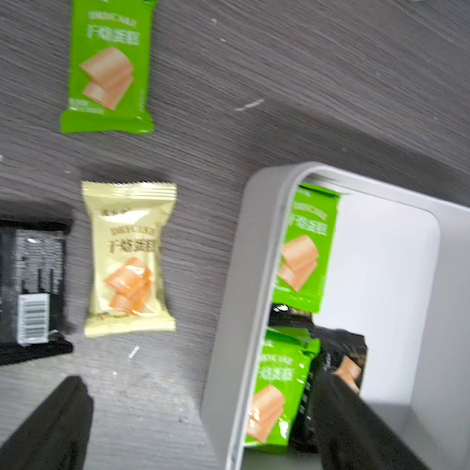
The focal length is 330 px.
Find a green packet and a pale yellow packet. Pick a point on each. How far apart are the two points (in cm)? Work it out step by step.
Green packet: pixel (115, 4), depth ≈ 19.1 cm
Pale yellow packet: pixel (128, 209), depth ≈ 19.9 cm
Offset across the image ≈ 11.0 cm
Depth offset = 19.9 − 19.1 = 0.8 cm
Straight-line distance = √(offset across the image² + depth offset²) = √(11.0² + 0.8²) = 11.0 cm
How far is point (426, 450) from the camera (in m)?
0.254
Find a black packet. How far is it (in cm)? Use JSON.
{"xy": [23, 246], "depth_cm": 18.5}
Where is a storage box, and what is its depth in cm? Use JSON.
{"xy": [423, 258], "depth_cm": 27.5}
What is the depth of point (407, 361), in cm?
27.5
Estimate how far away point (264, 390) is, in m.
0.203
